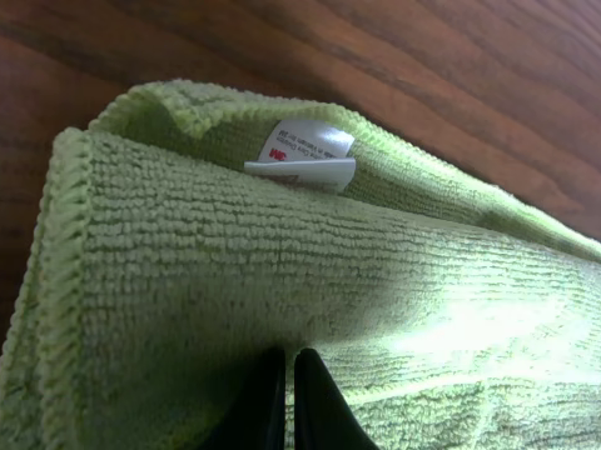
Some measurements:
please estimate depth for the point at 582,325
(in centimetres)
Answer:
The point at 582,325 is at a depth of 16.7cm.
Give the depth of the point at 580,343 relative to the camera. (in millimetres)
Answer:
The camera sees the point at 580,343 at a depth of 172mm.
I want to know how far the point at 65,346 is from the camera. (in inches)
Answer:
The point at 65,346 sits 2.4in from the camera.
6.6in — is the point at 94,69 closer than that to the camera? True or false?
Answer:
true
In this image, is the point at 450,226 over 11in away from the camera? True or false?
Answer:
false
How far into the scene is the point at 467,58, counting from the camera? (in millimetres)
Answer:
In camera coordinates, the point at 467,58 has a depth of 151mm.
